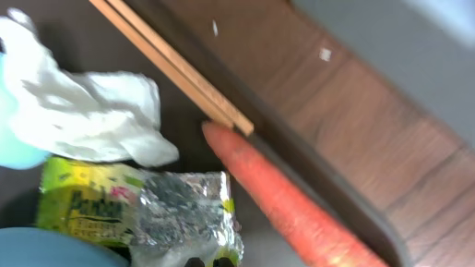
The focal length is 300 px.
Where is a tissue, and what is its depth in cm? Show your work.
Position in the image: (87, 116)
Edges: (3, 66), (177, 158)
Apparent size = sqrt((177 - 3)^2 + (158 - 66)^2) = 197 px
Actual size: about 10.8 cm
Distance = focal length * actual size / apparent size = 300 * 10.8 / 197 = 16.4 cm
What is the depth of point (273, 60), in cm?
18.8
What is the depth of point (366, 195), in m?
0.171
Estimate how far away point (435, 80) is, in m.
0.164
